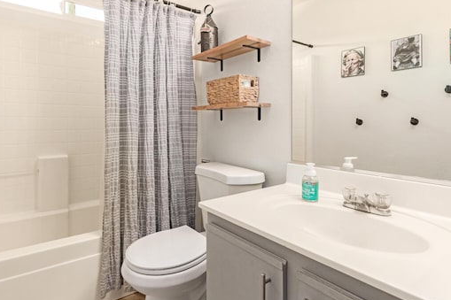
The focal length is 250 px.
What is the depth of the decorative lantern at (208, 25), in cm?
169.4
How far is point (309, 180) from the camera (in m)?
1.02
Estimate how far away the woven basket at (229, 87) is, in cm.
143.7
